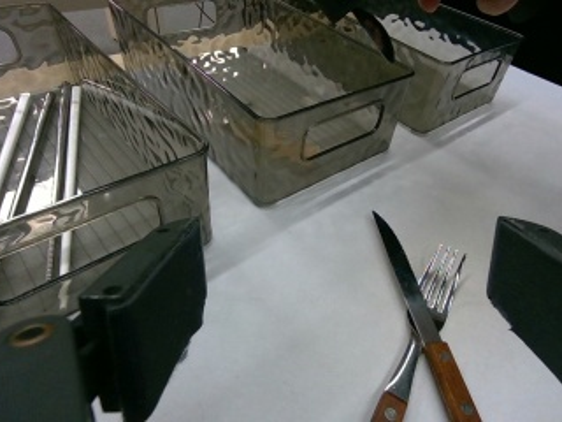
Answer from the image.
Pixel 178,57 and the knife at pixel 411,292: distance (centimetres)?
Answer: about 23.9 centimetres
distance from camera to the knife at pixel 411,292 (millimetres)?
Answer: about 232 millimetres
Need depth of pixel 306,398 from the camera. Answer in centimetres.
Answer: about 19.2 centimetres
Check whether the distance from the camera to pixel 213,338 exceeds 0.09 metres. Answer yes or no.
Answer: yes
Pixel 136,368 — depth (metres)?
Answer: about 0.067 metres
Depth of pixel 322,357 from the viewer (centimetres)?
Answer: about 20.7 centimetres
